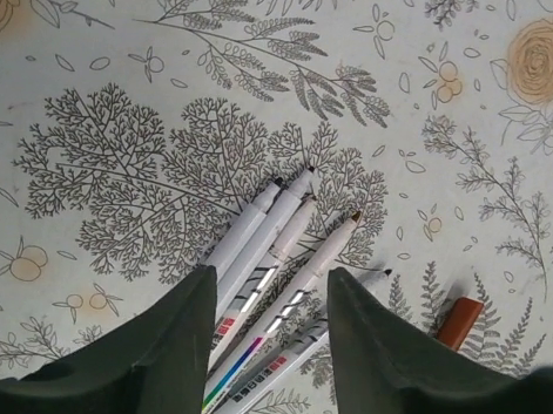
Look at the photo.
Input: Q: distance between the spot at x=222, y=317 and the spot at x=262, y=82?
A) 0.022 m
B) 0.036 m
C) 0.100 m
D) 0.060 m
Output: C
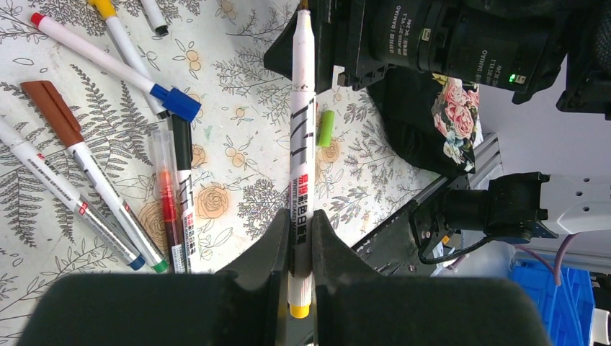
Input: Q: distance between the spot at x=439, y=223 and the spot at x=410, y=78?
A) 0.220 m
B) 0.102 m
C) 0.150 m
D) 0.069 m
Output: A
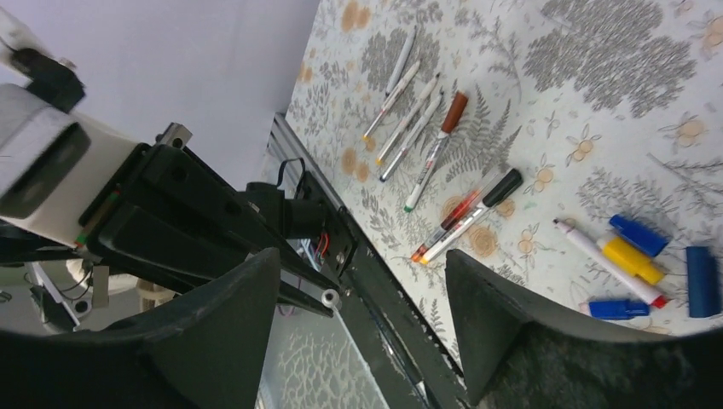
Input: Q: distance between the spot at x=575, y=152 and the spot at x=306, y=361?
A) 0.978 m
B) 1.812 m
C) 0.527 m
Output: C
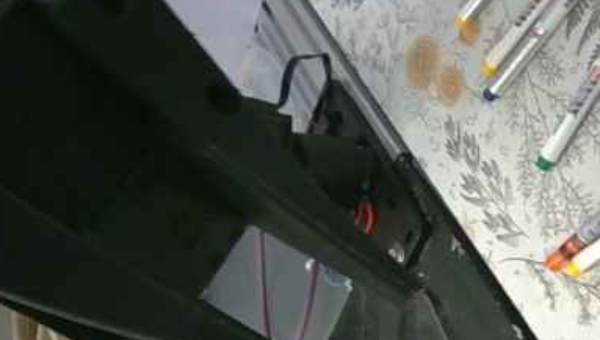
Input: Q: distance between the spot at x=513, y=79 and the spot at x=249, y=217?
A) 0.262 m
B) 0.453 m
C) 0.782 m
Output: A
